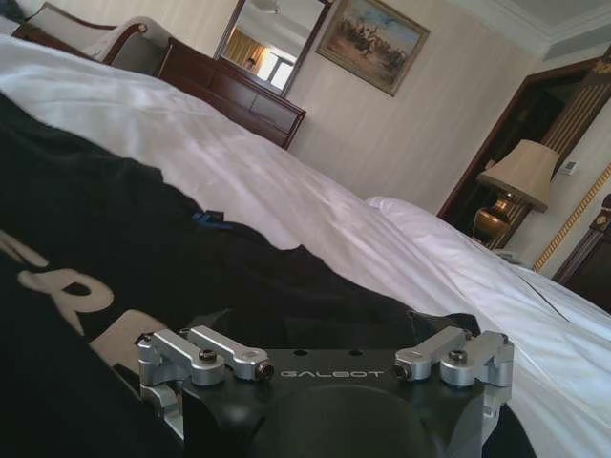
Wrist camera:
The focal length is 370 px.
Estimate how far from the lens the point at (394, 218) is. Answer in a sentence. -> Measured from the camera, the point at (394, 218) is 1317 millimeters away.
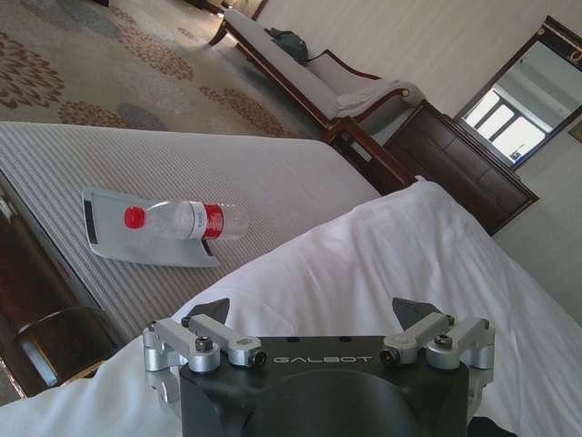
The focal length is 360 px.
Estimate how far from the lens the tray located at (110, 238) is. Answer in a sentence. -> Measured from the camera, the tray located at (110, 238) is 494 millimeters away.
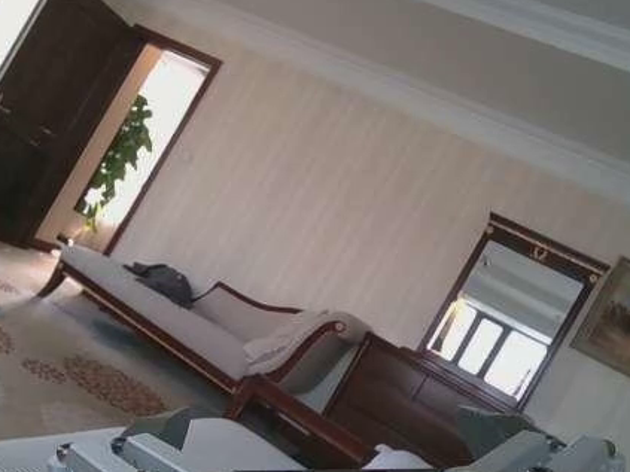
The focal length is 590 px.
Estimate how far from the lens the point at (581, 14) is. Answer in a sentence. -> Measured from the camera, the point at (581, 14) is 2735 millimeters away.
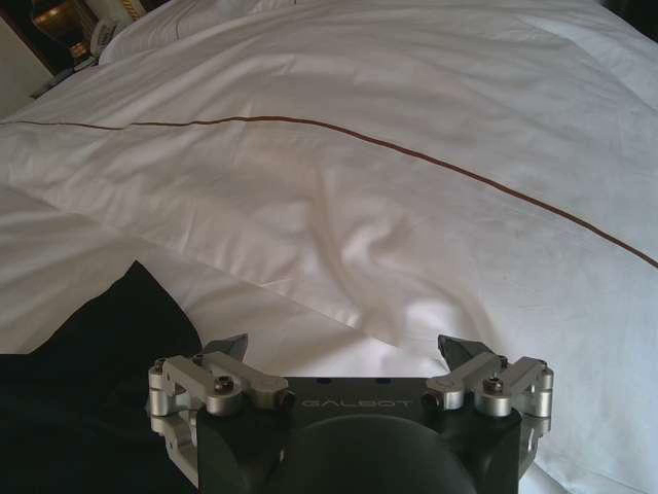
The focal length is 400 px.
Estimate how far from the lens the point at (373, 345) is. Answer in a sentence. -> Measured from the camera, the point at (373, 345) is 309 millimeters away.
